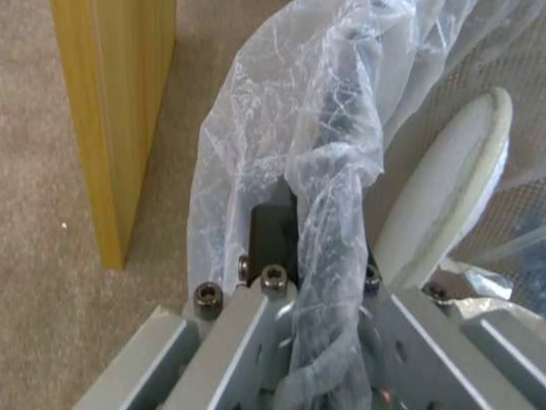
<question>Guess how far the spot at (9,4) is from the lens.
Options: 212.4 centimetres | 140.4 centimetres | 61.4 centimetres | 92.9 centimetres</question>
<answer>61.4 centimetres</answer>
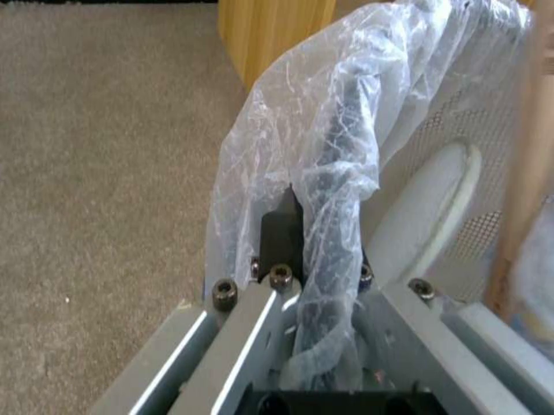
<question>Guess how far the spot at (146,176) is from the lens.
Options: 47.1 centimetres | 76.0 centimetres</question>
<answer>47.1 centimetres</answer>
